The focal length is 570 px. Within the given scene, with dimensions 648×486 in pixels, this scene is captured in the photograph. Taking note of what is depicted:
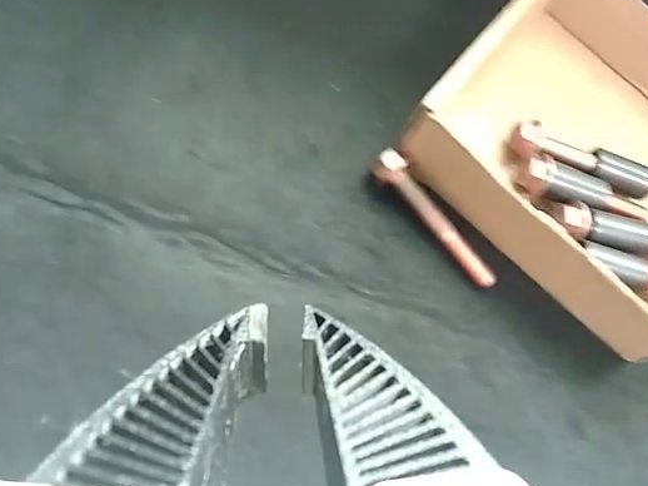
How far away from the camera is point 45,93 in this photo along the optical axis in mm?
237

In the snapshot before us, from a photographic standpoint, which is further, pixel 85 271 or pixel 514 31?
pixel 514 31

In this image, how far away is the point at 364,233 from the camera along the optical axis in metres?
0.258

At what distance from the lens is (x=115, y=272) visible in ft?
0.721

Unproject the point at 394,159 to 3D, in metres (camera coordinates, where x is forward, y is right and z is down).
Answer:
(0.264, 0.033, -0.038)

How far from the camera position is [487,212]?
263 millimetres

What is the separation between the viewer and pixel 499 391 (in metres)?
0.251

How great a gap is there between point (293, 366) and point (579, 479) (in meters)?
0.135

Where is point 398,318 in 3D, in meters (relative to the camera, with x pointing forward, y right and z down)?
(0.249, 0.032, 0.033)

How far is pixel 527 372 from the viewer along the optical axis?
25.8 cm

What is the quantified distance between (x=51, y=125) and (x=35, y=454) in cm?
12.7

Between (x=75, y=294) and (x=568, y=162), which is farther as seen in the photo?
(x=568, y=162)

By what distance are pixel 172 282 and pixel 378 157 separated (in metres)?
0.115

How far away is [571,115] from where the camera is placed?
12.59 inches

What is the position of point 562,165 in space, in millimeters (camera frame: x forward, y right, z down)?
(286, 118, -38)

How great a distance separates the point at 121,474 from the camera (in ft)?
0.272

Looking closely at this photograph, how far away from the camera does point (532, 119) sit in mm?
310

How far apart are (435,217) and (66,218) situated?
0.158 meters

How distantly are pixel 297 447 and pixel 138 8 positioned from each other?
208mm

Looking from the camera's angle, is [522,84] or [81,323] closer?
[81,323]

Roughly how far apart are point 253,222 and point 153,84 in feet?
0.254
